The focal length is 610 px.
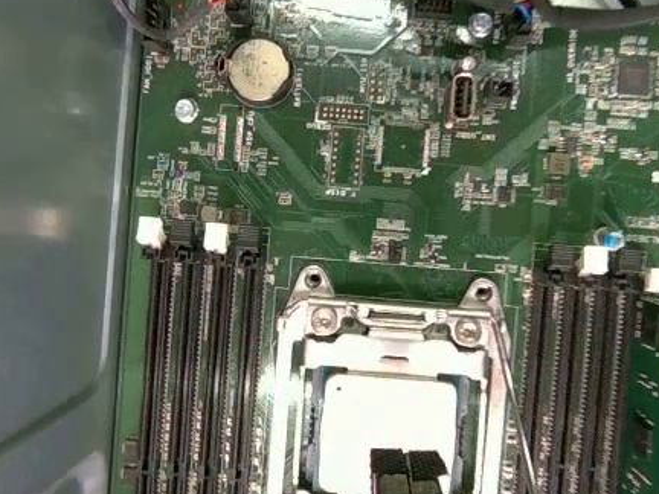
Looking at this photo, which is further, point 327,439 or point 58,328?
point 327,439

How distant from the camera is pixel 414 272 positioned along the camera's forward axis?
0.198 m

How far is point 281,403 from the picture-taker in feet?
0.660

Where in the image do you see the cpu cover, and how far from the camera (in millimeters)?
[391,330], 193 millimeters

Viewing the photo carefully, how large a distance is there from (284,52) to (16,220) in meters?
0.094

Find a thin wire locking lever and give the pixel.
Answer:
(519, 420)

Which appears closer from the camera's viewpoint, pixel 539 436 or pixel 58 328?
pixel 58 328

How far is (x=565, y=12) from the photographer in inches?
7.00

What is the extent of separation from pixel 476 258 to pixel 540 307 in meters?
0.026

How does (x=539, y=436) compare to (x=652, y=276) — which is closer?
(x=652, y=276)

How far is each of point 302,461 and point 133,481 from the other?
0.057m

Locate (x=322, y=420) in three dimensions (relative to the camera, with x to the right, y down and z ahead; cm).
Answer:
(-0.2, 5.5, 19.4)

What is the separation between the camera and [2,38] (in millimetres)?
133

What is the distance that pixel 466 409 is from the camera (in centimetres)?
19.6

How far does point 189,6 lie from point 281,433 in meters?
0.145

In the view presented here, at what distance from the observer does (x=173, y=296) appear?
202 millimetres

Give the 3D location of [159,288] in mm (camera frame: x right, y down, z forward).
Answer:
(-55, 13, 200)

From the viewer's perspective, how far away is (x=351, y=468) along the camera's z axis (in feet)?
0.639

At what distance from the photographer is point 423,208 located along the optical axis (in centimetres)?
19.7
